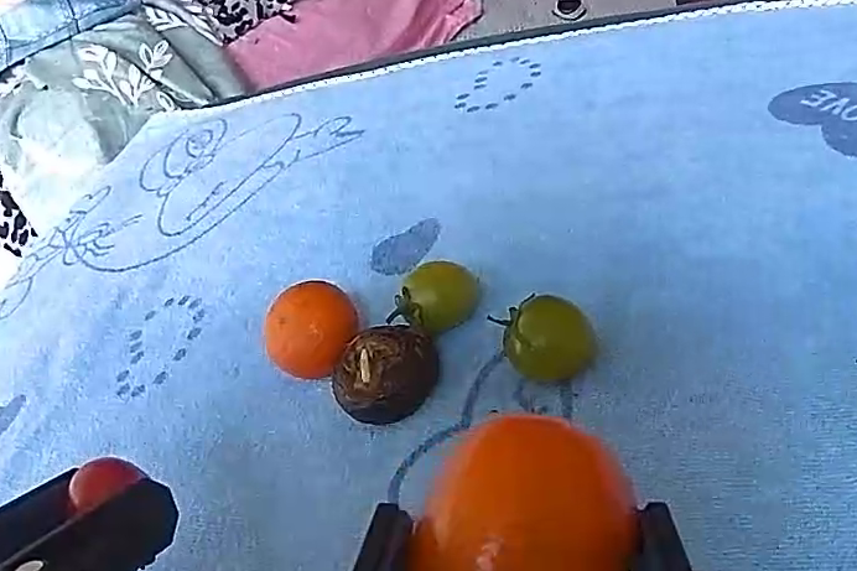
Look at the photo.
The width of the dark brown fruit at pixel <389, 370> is 0.040 meters.
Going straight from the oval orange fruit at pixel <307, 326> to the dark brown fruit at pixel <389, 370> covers 0.042 meters.
